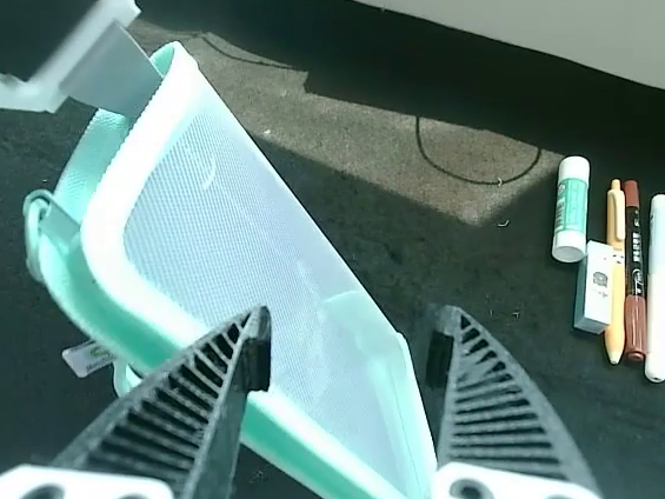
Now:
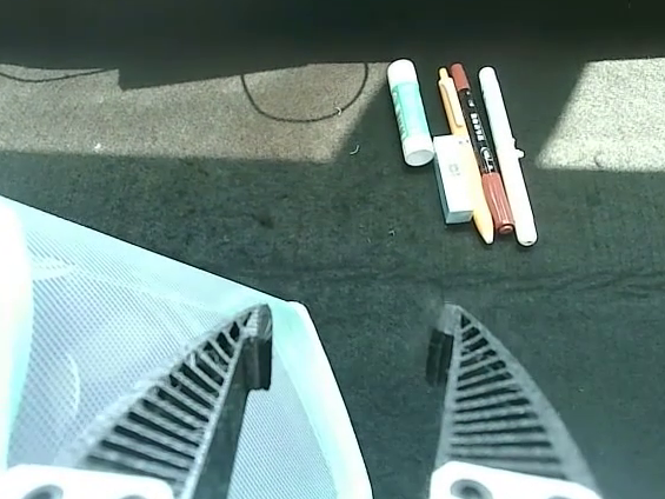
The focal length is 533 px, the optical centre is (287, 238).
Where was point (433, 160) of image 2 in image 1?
[580, 262]
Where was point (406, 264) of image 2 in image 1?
[520, 349]
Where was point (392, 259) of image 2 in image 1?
[507, 339]
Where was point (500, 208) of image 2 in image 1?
[637, 334]
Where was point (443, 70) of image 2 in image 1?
[616, 181]
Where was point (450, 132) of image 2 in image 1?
[606, 242]
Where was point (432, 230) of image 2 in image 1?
[557, 327]
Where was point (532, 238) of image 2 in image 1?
[661, 376]
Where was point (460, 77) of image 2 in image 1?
[632, 194]
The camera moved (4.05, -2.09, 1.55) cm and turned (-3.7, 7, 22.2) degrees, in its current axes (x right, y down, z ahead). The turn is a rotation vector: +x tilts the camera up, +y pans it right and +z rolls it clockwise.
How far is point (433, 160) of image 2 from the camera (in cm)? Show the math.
Match in image 1: (580, 262)
Lens distortion: small
Without the rotation = (580, 262) rotated by (3.7, -7, -22.2) degrees = (485, 133)
Disparity in x = 485 - 433 = 52 px
Pixels from centre = 485 - 287 = 198 px
Depth = (focal length · move right - pixels from centre · move ahead) / disparity = (533 · 4.05 - 198 · 1.55) / 52 = (2158.65 - 306.9) / 52 = 1851.75 / 52 = 35.6 cm
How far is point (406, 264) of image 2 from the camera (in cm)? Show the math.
Match in image 1: (520, 349)
Lens distortion: small
Without the rotation = (520, 349) rotated by (3.7, -7, -22.2) degrees = (463, 231)
Disparity in x = 463 - 406 = 57 px
Pixels from centre = 463 - 287 = 176 px
Depth = (focal length · move right - pixels from centre · move ahead) / disparity = (533 · 4.05 - 176 · 1.55) / 57 = (2158.65 - 272.8) / 57 = 1885.85 / 57 = 33.1 cm
